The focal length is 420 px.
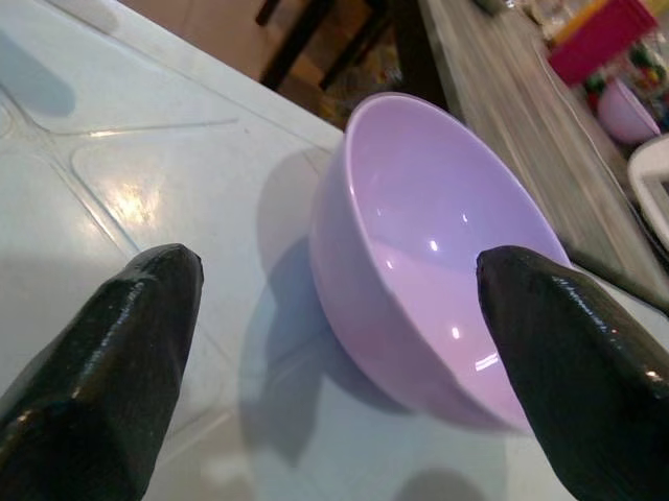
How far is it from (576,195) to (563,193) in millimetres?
29

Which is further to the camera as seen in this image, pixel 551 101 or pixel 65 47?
pixel 551 101

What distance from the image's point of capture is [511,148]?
410 millimetres

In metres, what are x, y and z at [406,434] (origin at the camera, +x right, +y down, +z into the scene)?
(0.030, 0.080, 0.178)

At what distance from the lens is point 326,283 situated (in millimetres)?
146

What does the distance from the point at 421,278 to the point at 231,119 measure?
0.415ft

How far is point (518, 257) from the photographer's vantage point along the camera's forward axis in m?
0.09

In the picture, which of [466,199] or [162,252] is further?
[466,199]

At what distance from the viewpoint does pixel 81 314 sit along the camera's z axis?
7.2cm

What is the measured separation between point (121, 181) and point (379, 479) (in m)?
0.15

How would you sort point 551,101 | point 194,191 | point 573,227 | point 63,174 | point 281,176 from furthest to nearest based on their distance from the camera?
point 551,101 → point 573,227 → point 281,176 → point 194,191 → point 63,174

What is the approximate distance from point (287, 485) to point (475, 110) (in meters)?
0.38

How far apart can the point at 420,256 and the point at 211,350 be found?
124 millimetres

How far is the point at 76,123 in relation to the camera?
0.16 metres

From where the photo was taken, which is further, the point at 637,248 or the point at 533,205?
the point at 637,248

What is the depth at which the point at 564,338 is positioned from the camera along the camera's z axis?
0.230ft

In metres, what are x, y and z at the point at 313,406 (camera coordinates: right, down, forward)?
(-0.008, 0.061, 0.159)

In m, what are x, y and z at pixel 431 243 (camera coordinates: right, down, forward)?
(0.053, -0.001, 0.232)

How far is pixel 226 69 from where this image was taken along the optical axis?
0.22 m

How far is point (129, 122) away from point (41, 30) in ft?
0.16

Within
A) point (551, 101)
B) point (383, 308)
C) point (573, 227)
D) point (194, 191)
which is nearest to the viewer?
point (383, 308)

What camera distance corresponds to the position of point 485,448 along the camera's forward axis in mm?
201

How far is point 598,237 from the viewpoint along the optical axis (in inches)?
15.90
